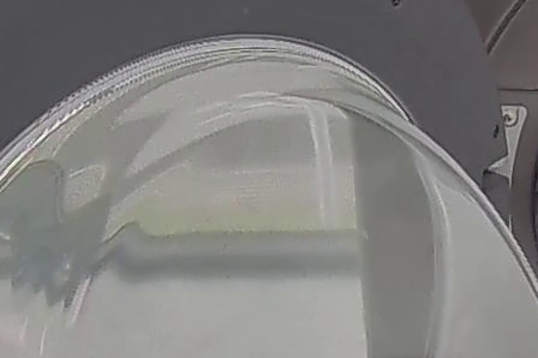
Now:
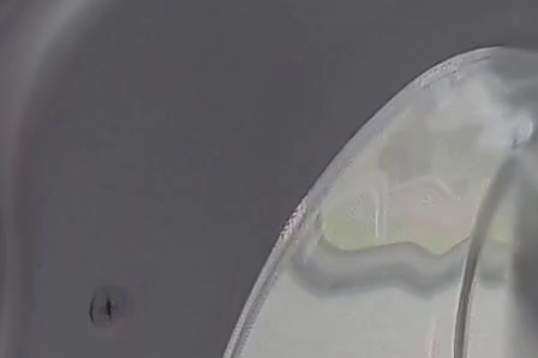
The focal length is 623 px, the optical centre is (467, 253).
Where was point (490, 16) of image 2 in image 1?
[207, 7]
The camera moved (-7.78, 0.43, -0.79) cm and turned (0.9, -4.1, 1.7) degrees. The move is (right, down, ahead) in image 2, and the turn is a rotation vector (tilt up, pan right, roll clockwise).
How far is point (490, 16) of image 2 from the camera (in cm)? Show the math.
Match in image 1: (207, 7)
Lens distortion: too large to triangulate
Estimated depth ~ 19.5 cm
